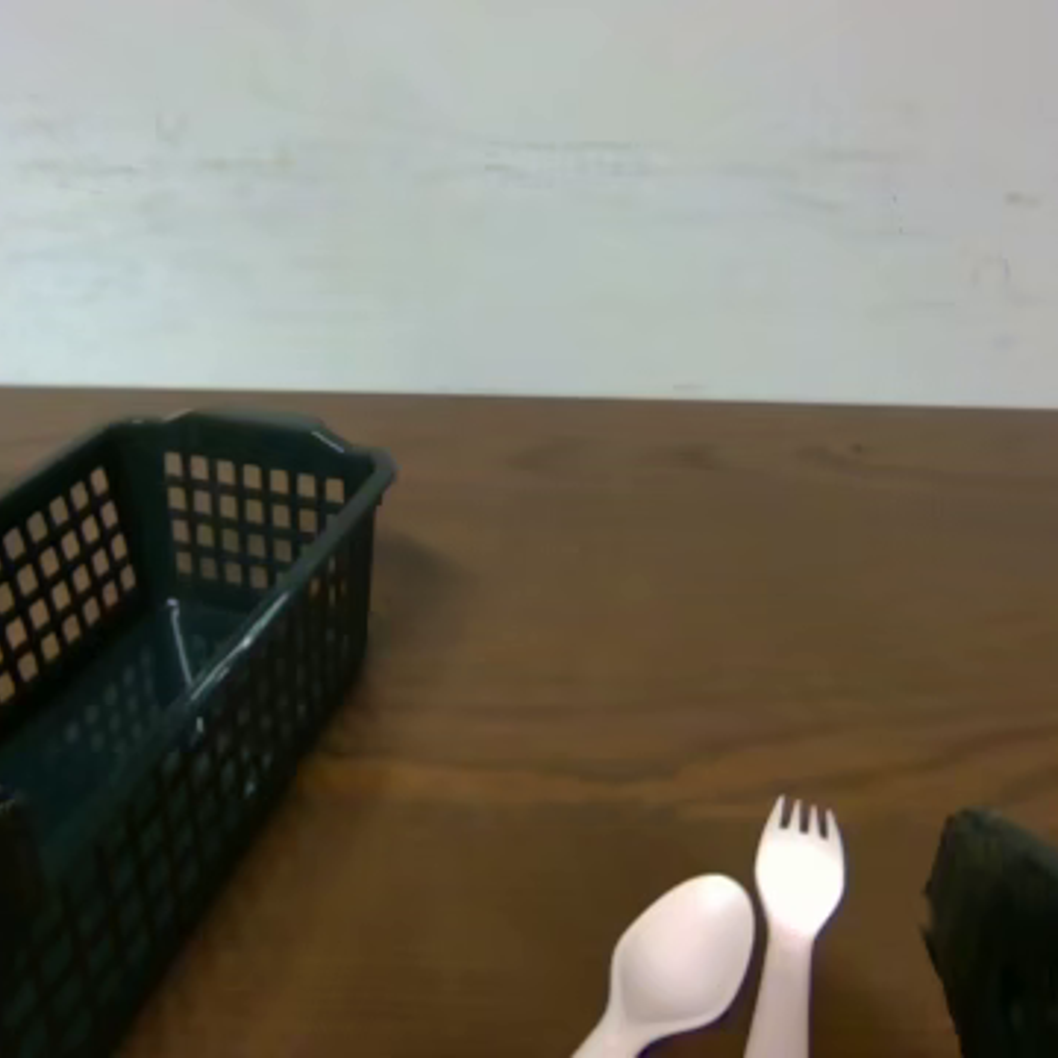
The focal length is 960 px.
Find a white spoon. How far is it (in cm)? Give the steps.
Pixel: (683, 950)
Endpoints: (614, 952), (732, 997)
Apparent span = √((732 − 614)² + (997 − 952)²) = 126 px
True span ≈ 3.3 cm
Distance = focal length × true span ÷ apparent span = 960 × 3.3 ÷ 126 = 25.1 cm
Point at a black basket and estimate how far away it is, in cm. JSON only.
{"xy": [95, 650], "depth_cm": 38.4}
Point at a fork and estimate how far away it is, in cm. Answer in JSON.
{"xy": [800, 841], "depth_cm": 29.9}
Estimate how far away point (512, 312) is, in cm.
59.1
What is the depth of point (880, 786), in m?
0.33
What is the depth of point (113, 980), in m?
0.24
